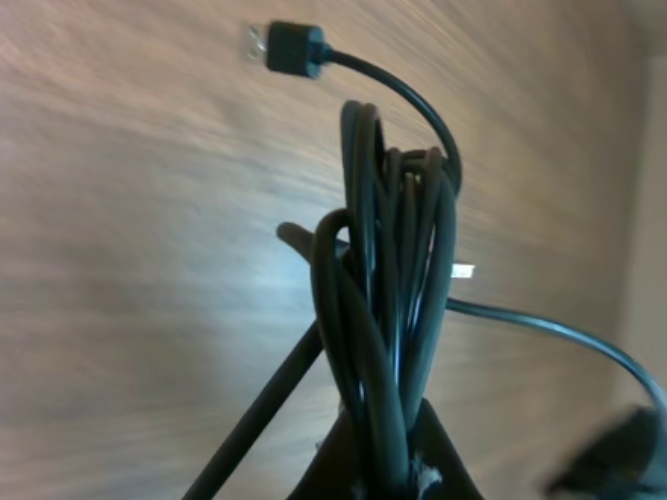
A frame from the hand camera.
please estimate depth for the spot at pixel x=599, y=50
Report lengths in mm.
610 mm, roughly.
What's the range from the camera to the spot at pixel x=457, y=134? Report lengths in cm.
It's 39.1 cm away.
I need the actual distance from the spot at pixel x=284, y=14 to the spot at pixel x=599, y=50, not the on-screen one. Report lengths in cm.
Close to 52.8 cm.
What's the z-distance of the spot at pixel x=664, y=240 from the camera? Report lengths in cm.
About 78.0 cm from the camera.
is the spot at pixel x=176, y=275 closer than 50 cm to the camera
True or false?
true
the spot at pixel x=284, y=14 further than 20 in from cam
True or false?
false
